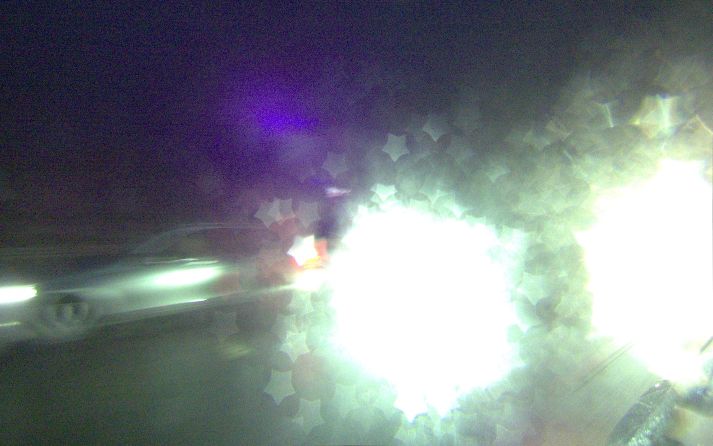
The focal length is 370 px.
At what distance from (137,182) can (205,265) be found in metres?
46.7

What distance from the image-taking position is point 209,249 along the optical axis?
5430 mm

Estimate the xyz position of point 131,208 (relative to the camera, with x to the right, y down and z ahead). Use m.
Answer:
(-27.04, -1.25, 45.22)

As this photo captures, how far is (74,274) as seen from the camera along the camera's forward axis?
4.70 metres

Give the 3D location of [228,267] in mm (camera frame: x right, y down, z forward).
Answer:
(-1864, 716, 5600)

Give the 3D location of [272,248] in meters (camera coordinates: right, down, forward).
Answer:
(-1.35, 0.48, 6.23)

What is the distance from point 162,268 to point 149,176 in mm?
46377

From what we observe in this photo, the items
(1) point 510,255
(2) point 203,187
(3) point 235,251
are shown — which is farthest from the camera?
(2) point 203,187

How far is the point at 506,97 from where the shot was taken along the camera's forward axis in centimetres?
122

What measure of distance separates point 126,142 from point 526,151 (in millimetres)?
59766

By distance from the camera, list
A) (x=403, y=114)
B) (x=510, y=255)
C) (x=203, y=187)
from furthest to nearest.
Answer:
(x=203, y=187), (x=510, y=255), (x=403, y=114)

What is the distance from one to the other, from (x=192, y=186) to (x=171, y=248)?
29126 mm

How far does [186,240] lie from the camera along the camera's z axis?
5.61 meters

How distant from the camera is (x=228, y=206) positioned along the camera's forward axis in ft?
104

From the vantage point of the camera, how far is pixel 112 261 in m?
4.91

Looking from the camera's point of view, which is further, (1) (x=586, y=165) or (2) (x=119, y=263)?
(1) (x=586, y=165)

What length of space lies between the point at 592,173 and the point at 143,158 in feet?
259

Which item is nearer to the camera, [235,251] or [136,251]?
[136,251]

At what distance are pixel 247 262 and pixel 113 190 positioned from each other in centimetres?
4434

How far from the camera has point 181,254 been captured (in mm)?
5236

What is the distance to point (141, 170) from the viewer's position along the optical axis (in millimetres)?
42846

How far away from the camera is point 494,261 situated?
14.8 feet

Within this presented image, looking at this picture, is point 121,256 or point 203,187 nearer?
point 121,256
